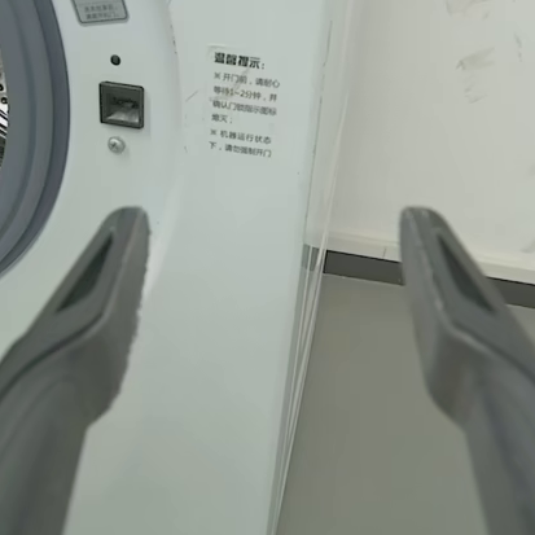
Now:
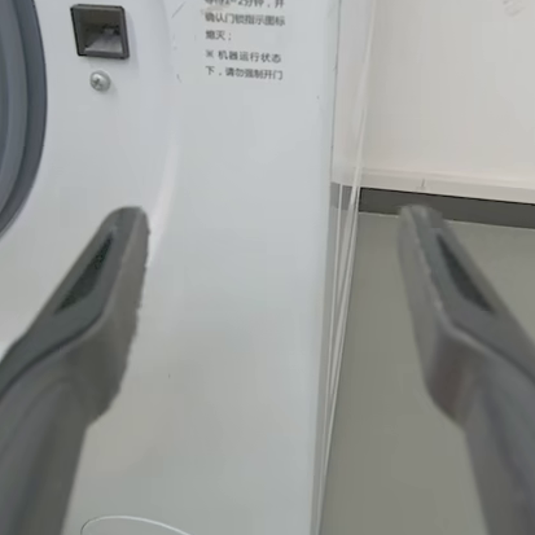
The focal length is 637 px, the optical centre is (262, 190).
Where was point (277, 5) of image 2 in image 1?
[271, 100]
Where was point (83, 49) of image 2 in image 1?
[105, 118]
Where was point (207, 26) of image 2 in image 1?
[214, 110]
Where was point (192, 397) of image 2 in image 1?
[166, 428]
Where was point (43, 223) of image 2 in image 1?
[48, 261]
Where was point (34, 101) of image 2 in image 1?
[55, 156]
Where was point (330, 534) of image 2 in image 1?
out of view
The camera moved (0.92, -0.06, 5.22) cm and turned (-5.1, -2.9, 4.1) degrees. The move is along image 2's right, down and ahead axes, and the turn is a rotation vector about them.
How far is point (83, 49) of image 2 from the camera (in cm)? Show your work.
Match in image 1: (105, 118)
Lens distortion: small
Without the rotation = (105, 118) rotated by (5.1, 2.9, -4.1) degrees = (130, 71)
Shift in x = 130 - 83 = 47 px
Pixels from centre = 130 - 262 = -132 px
Depth = (focal length * move right - pixels from centre * move ahead) / shift = (637 * 0.92 - (-132) * 5.22) / 47 = (586.04 - (-689.04)) / 47 = 1275.08 / 47 = 27.1 cm
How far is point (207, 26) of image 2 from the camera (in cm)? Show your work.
Match in image 1: (214, 110)
Lens distortion: small
Without the rotation = (214, 110) rotated by (5.1, 2.9, -4.1) degrees = (238, 54)
Shift in x = 238 - 207 = 31 px
Pixels from centre = 238 - 262 = -24 px
Depth = (focal length * move right - pixels from centre * move ahead) / shift = (637 * 0.92 - (-24) * 5.22) / 31 = (586.04 - (-125.28)) / 31 = 711.32 / 31 = 22.9 cm
